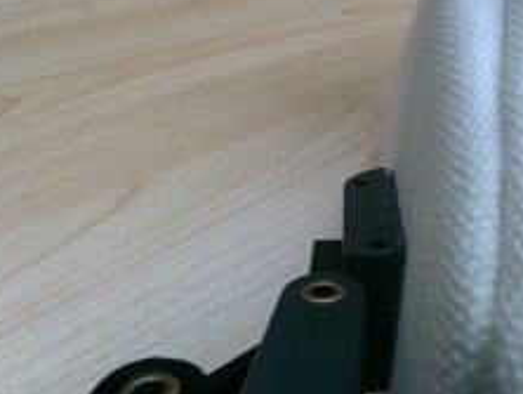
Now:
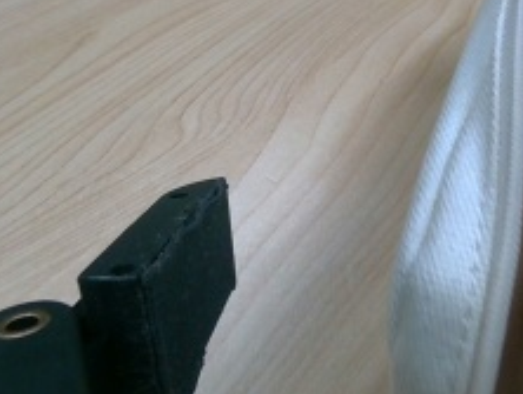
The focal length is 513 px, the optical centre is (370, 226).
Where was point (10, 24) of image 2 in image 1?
[293, 76]
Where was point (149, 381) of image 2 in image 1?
on the gripper
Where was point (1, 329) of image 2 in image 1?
on the gripper
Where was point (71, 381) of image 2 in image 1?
on the gripper
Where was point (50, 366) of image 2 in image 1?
on the gripper
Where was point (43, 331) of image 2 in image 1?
on the gripper
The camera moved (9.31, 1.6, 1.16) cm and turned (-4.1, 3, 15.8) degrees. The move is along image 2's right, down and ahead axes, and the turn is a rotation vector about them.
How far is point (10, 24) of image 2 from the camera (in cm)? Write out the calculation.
Same point in image 1: (293, 76)
Lens distortion: small
With the camera's turn undone = (293, 76) rotated by (4.1, -3, -15.8) degrees = (219, 65)
Disparity in x = 219 - 10 = 209 px
Pixels from centre = 219 - 370 = -151 px
Depth = (focal length * move right - pixels from centre * move ahead) / disparity = (513 * 9.31 - (-151) * 1.16) / 209 = (4776.03 - (-175.16)) / 209 = 4951.19 / 209 = 23.7 cm
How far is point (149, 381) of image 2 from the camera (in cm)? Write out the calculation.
Same point in image 1: it moves with the camera, so can't triangulate
Estimated depth: about 7.6 cm
